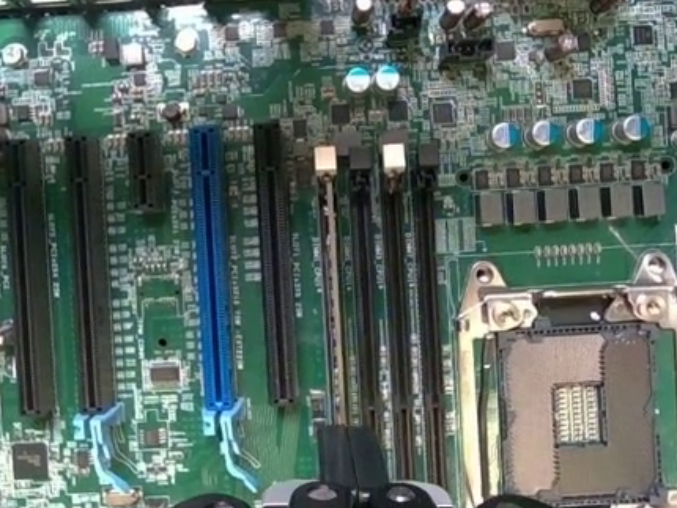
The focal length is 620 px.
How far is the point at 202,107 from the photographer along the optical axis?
202mm

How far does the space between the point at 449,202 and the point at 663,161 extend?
72 millimetres

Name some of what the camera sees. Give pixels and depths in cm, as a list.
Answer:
- silver cpu socket [577, 406]: 21.0 cm

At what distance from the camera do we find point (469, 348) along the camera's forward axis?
0.208m

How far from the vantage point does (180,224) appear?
20.4cm

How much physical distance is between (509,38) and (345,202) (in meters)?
0.077

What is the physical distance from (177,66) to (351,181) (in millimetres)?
71

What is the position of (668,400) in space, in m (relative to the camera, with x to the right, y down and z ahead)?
(0.108, 0.048, 0.212)

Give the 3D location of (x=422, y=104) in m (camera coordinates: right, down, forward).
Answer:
(0.028, -0.050, 0.204)

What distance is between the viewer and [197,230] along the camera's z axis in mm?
196

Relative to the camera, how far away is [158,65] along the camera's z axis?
0.200 metres

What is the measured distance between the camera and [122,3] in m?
0.195

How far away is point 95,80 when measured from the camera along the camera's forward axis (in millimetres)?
200

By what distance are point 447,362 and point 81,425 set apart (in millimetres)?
119

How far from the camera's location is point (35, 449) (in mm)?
205
